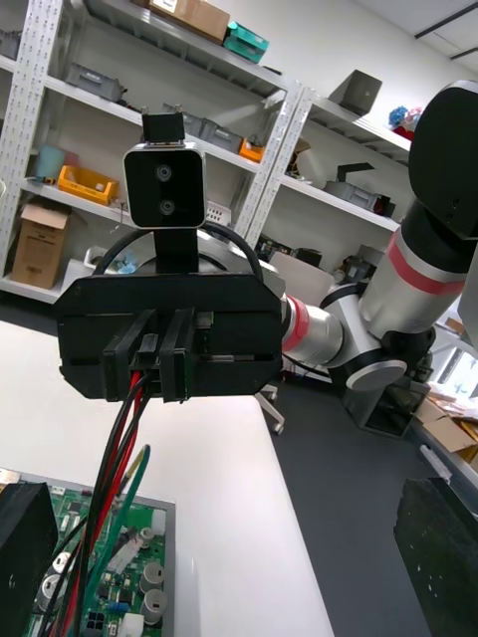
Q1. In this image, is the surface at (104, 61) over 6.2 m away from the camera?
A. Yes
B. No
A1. B.

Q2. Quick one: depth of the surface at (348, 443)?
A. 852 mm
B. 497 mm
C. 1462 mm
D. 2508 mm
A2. D.

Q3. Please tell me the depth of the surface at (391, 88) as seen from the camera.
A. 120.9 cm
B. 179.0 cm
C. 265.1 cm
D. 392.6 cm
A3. C.

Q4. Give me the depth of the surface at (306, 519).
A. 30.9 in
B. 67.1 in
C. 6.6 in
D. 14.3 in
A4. B.

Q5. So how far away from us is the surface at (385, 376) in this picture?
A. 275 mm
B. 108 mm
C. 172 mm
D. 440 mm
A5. D.

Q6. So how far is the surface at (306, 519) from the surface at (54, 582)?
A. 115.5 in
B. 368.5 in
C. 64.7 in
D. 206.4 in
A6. C.

